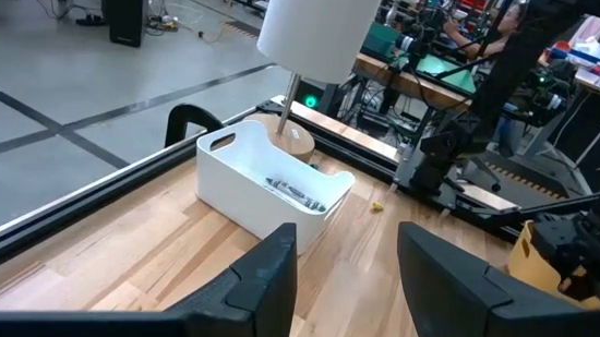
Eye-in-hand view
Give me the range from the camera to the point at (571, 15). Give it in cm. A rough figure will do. 46 centimetres
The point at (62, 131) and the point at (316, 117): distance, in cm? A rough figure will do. 176 centimetres
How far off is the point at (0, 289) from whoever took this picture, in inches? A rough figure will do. 13 inches
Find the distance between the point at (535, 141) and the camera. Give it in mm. 3459 millimetres
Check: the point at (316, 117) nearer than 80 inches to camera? yes
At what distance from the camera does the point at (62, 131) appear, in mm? 1992 millimetres
